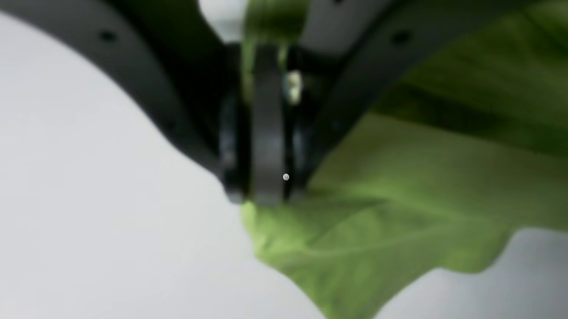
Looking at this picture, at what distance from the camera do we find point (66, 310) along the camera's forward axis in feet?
0.549

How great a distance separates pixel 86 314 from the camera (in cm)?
17.0

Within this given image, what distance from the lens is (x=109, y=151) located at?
17.3cm

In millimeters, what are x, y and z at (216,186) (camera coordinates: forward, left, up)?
(193, 34, -14)

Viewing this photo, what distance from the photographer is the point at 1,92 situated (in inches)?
6.16

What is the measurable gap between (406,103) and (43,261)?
7.85 inches

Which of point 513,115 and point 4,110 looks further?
point 513,115

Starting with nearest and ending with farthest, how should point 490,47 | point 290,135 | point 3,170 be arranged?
point 290,135 < point 3,170 < point 490,47

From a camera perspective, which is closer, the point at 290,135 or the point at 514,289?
the point at 290,135

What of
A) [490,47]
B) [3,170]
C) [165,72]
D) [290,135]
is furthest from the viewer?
[490,47]

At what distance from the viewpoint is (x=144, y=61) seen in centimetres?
6.1

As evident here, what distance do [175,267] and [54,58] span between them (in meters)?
0.109

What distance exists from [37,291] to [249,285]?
95mm

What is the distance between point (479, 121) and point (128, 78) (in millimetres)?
225

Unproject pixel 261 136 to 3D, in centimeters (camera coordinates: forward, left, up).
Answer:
(9.3, 0.5, 0.5)

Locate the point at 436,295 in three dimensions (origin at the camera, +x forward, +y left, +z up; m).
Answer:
(0.248, -0.091, -0.082)

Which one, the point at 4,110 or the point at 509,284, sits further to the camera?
the point at 509,284

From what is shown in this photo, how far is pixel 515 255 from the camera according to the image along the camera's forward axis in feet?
0.897

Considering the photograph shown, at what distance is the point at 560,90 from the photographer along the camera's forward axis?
25.3cm

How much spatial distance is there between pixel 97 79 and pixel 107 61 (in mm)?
124

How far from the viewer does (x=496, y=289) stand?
26.7cm

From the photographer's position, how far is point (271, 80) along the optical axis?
97mm

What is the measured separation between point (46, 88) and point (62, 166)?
0.035m
